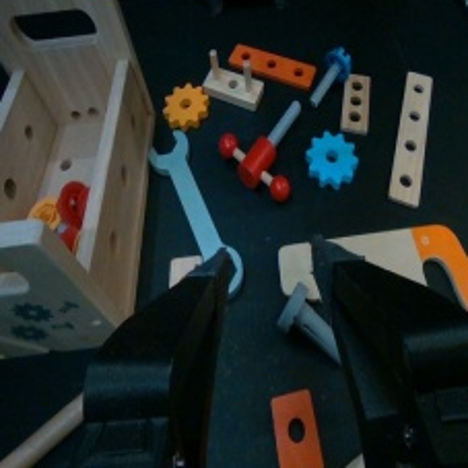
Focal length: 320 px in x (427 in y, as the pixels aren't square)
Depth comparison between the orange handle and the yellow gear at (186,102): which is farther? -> the yellow gear
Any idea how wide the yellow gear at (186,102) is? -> around 5.5 cm
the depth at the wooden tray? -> around 35.6 cm
